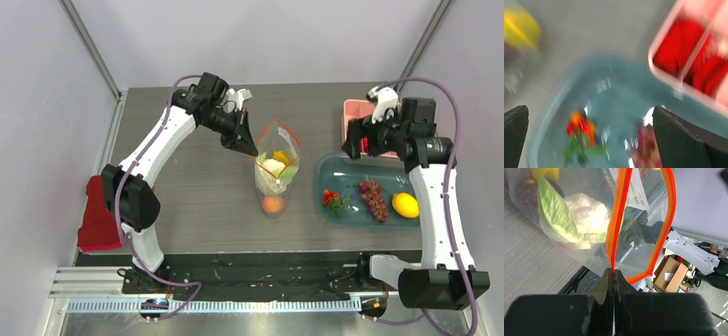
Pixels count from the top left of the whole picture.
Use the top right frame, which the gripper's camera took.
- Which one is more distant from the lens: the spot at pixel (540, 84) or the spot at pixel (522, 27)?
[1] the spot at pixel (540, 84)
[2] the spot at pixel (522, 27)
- [1]
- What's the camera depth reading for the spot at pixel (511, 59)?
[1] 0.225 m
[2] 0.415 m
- [2]
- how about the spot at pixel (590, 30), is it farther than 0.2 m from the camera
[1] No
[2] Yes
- [2]
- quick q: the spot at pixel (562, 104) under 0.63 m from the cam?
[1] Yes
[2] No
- [1]
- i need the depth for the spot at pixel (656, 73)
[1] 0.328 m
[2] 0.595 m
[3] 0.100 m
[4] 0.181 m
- [1]
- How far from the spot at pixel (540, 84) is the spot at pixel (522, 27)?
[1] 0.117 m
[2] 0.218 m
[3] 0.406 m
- [1]
